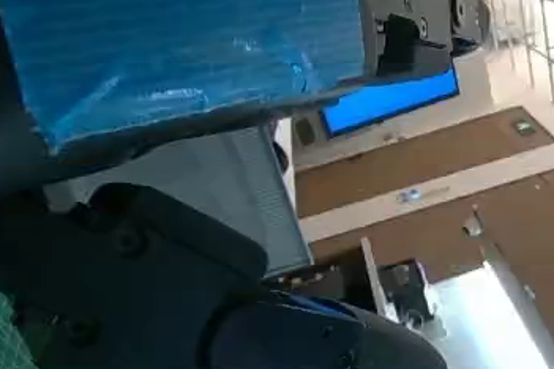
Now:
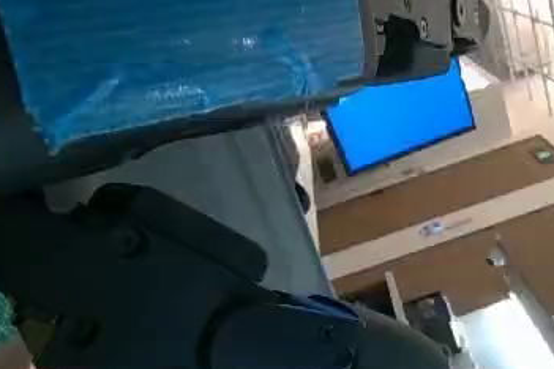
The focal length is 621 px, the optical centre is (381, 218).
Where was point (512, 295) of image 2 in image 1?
[486, 265]
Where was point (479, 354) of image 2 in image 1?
[451, 321]
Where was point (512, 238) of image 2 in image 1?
[488, 209]
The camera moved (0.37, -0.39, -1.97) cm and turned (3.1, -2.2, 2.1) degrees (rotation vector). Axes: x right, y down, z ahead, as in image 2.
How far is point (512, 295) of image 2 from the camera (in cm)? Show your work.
Match in image 1: (486, 265)
Lens distortion: small
Corrected for the turn = (486, 265) rotated by (-3.1, 2.2, -2.1) degrees = (514, 295)
Disparity in x = 514 - 512 = 2 px, too small to triangulate
Depth ≈ 362.0 cm
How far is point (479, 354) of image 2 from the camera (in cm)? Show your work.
Match in image 1: (451, 321)
Lens distortion: small
Corrected for the turn = (451, 321) rotated by (-3.1, 2.2, -2.1) degrees = (481, 353)
Disparity in x = 481 - 479 = 2 px, too small to triangulate
Depth ≈ 330.6 cm
